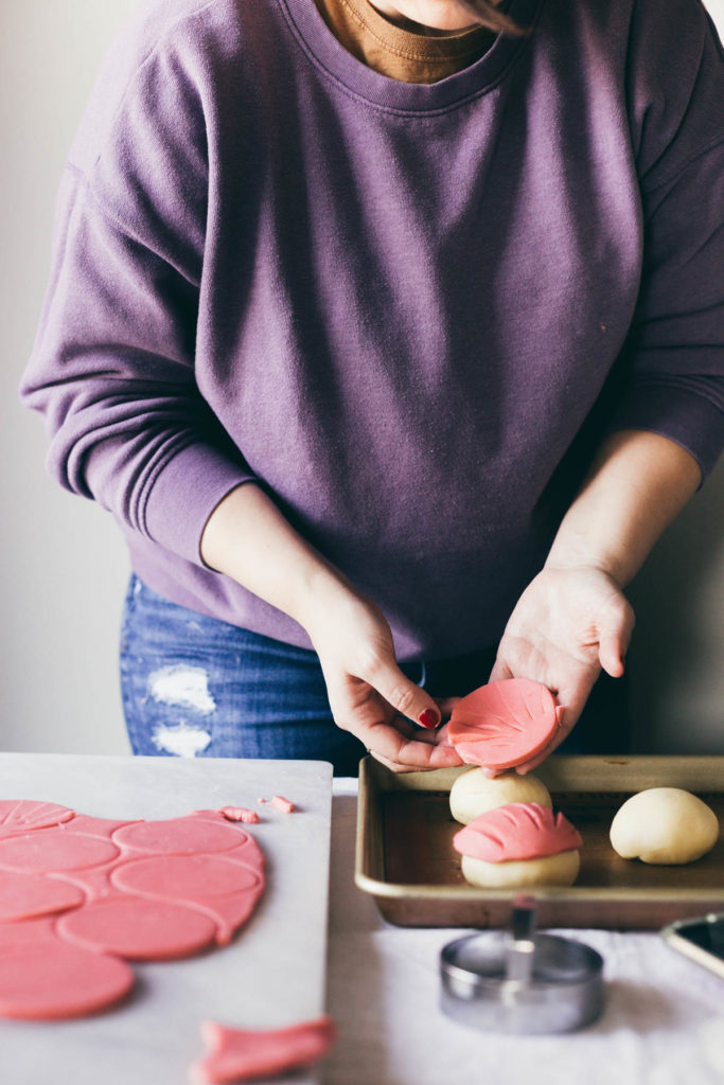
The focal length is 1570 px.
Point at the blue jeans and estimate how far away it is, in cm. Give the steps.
Position in the image: (264, 692)
Endpoints: (121, 675), (624, 731)
Span in the image = sqrt((624 - 121)^2 + (731 - 675)^2) = 506 px
Actual span: about 41.8 cm
Depth = focal length * actual span / span in the image = 1570 * 41.8 / 506 = 129.7 cm
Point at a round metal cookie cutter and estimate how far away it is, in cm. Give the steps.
Position in the image: (523, 979)
Endpoints: (440, 970), (602, 985)
Span in the image = sqrt((602 - 440)^2 + (985 - 970)^2) = 163 px
Actual span: about 8.8 cm
Depth = focal length * actual span / span in the image = 1570 * 8.8 / 163 = 84.8 cm
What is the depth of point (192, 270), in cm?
116.6
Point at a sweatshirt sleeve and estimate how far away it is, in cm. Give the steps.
Position in the image: (134, 308)
Endpoints: (134, 43), (138, 530)
Span in the image = sqrt((138 - 134)^2 + (530 - 43)^2) = 487 px
Actual span: about 36.2 cm
Depth = focal length * actual span / span in the image = 1570 * 36.2 / 487 = 116.7 cm
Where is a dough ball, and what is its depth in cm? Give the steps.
Position in the image: (523, 871)
Endpoints: (462, 874), (579, 867)
Span in the image = sqrt((579 - 462)^2 + (874 - 867)^2) = 117 px
Actual span: about 7.3 cm
Depth = focal length * actual span / span in the image = 1570 * 7.3 / 117 = 98.0 cm
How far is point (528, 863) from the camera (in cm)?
97.5
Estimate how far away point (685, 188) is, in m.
1.214
